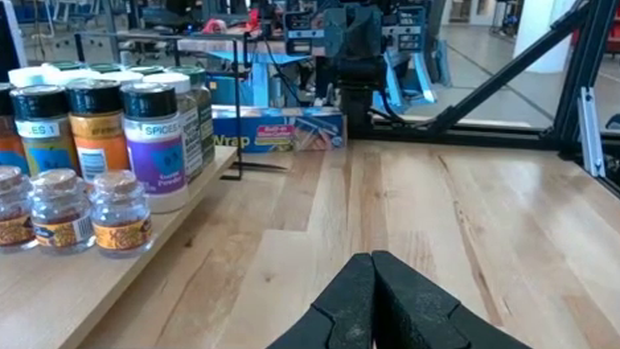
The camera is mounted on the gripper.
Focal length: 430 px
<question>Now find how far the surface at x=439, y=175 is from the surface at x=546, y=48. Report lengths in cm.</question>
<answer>26.5 cm.</answer>
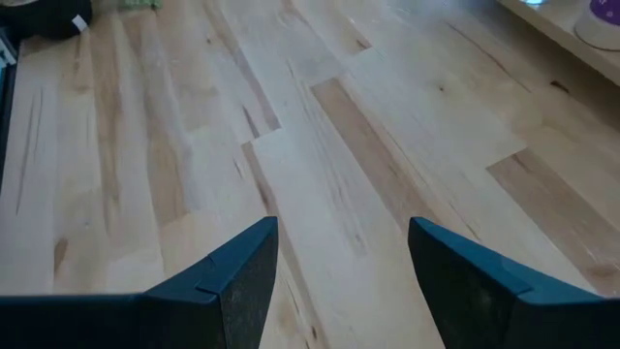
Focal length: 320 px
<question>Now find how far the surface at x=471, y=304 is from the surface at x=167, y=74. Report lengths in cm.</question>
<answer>39.0 cm.</answer>
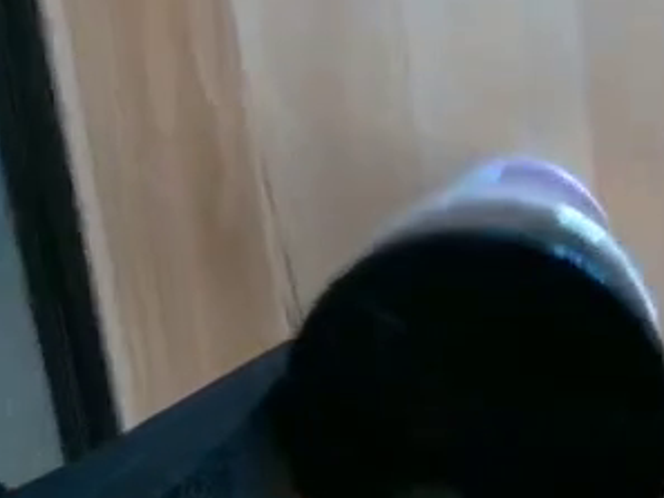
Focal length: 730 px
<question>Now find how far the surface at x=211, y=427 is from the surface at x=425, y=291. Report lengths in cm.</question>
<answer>2.7 cm.</answer>
